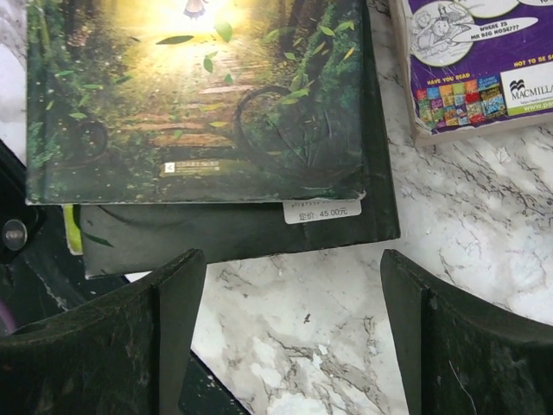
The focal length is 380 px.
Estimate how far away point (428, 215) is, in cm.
26.7
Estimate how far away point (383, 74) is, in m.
0.274
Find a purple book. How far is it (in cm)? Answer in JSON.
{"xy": [530, 52], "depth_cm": 22.8}
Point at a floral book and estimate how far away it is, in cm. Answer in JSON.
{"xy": [196, 94], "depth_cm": 16.1}
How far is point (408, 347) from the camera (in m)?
0.111
